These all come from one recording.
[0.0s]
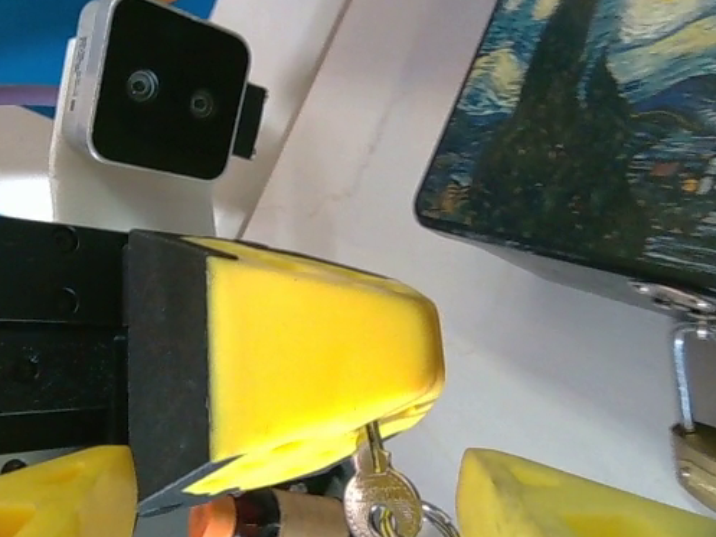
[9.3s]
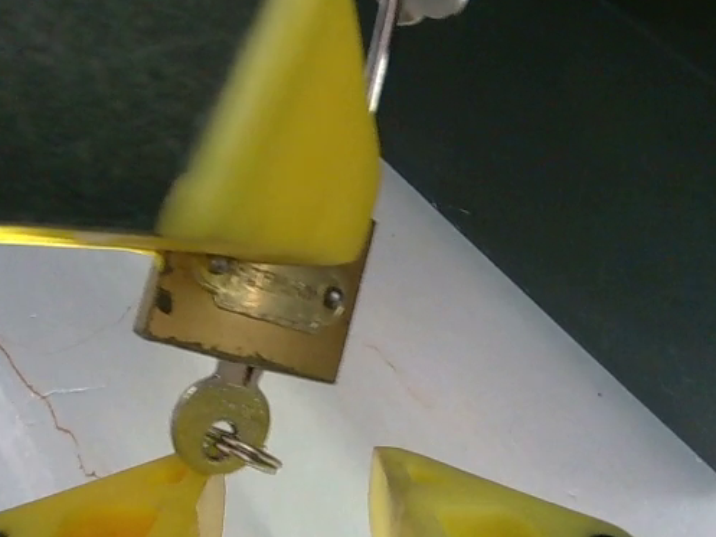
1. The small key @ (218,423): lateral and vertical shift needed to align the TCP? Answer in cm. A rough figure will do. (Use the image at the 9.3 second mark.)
Left 1 cm, then up 2 cm
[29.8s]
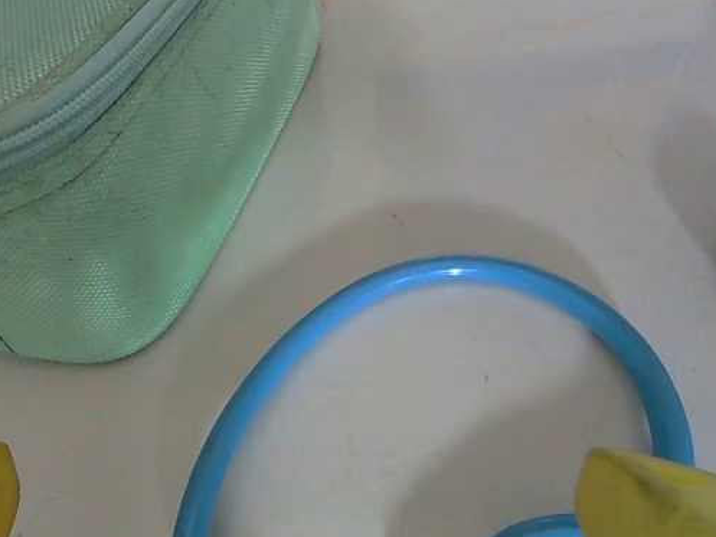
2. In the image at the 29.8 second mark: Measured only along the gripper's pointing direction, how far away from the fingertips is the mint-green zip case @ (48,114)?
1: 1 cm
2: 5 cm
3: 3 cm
2
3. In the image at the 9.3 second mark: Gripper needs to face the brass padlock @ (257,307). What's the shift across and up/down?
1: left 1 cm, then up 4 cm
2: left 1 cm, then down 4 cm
1
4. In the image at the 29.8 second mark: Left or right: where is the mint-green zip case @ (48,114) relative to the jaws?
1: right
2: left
2
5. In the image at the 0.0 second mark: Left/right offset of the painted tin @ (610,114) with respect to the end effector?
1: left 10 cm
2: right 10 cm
2
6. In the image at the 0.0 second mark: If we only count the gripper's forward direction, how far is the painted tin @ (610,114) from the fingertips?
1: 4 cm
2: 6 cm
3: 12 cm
3
